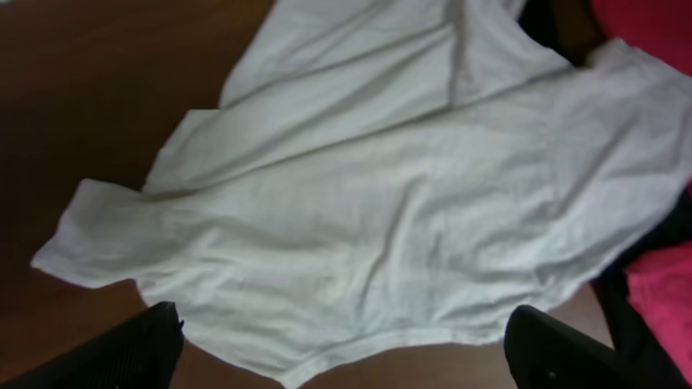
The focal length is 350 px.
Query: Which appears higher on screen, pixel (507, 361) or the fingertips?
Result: The fingertips
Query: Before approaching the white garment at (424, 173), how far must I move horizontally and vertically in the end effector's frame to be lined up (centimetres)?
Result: 8.7 centimetres to the right / 6.8 centimetres down
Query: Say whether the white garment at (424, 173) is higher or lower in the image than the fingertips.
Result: Higher
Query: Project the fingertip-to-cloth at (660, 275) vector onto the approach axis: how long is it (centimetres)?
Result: 18.0 centimetres
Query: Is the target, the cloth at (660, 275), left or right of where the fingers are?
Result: Right
